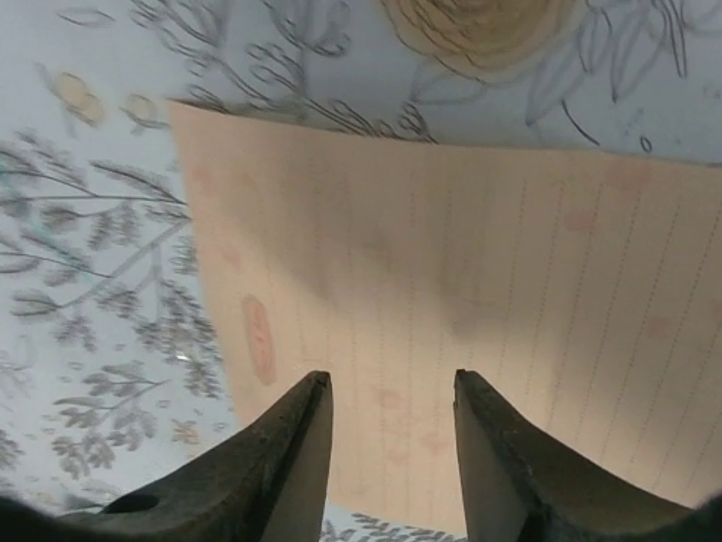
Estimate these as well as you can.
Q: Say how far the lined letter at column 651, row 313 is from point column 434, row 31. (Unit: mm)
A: 80
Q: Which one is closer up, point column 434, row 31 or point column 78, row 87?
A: point column 434, row 31
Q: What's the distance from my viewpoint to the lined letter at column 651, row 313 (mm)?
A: 146
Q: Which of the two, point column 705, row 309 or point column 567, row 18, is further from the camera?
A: point column 705, row 309
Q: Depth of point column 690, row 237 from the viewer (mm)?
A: 132
